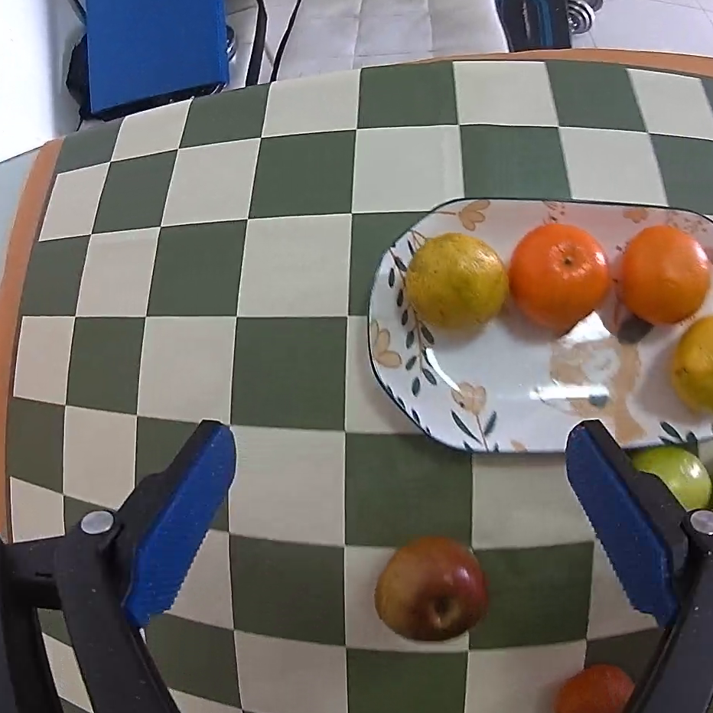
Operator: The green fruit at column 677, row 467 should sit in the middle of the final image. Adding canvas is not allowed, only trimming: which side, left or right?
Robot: Left.
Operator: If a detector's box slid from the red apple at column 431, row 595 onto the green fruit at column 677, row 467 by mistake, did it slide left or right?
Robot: Right.
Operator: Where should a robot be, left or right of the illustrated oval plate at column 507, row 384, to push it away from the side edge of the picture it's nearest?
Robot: Right.
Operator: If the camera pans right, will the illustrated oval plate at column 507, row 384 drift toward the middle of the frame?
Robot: Yes.
